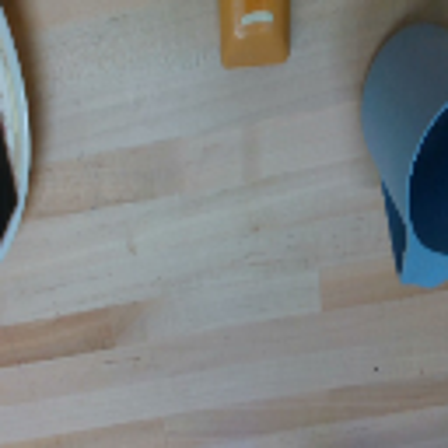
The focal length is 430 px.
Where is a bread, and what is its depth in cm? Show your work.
Location: (257, 33)
Edge pixels: (222, 33), (288, 33)
Size in pixels = 288 - 222 = 66 px
Real size ≈ 4.2 cm
Distance from the camera = focal length · real size / size in pixels = 430 · 4.2 / 66 = 27.4 cm
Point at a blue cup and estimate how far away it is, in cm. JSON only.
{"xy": [418, 148], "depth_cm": 23.6}
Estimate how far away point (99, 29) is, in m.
0.299
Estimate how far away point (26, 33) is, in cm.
29.9
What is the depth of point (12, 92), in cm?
30.0
